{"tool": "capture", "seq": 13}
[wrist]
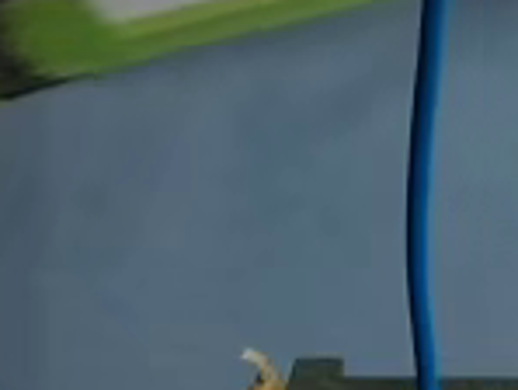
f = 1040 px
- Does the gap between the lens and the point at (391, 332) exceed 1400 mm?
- no
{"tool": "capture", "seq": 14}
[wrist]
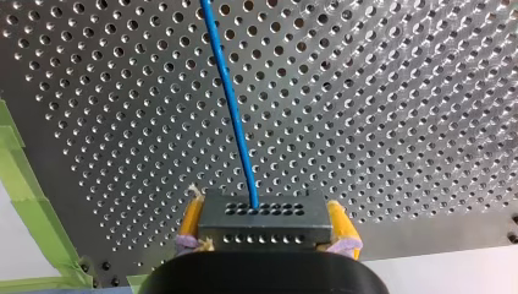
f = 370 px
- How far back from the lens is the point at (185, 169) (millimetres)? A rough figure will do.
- 393 mm
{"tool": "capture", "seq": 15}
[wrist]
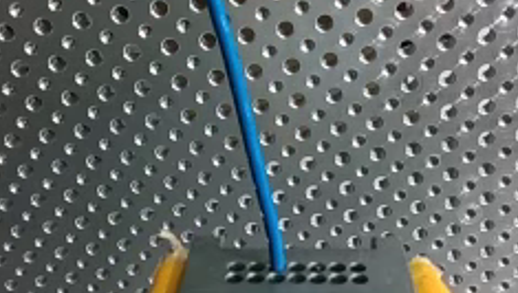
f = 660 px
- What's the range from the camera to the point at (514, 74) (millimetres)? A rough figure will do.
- 346 mm
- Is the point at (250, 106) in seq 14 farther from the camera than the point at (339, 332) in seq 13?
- no
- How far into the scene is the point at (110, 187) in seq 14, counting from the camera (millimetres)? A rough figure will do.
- 409 mm
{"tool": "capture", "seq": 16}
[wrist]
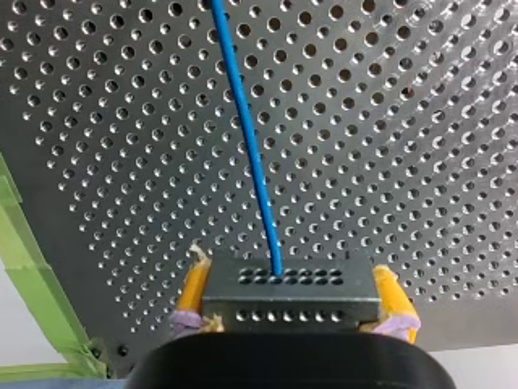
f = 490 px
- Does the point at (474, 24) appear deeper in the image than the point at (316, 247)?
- no
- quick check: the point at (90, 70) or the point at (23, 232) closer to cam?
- the point at (90, 70)
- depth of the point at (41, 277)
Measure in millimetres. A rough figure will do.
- 452 mm
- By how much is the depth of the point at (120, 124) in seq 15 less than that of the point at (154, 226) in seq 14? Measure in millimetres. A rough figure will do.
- 60 mm
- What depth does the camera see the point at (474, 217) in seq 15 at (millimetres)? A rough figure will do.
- 391 mm
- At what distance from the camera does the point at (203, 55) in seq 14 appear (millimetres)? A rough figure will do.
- 329 mm
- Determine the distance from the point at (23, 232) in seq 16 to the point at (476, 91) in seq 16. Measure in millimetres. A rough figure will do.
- 375 mm
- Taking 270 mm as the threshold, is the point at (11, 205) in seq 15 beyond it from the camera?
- yes
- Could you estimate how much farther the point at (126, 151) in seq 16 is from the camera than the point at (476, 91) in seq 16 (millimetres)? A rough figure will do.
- 54 mm
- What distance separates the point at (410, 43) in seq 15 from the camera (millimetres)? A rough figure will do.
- 346 mm
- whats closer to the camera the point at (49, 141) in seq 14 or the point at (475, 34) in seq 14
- the point at (475, 34) in seq 14
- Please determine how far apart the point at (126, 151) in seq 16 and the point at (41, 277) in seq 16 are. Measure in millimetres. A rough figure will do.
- 162 mm
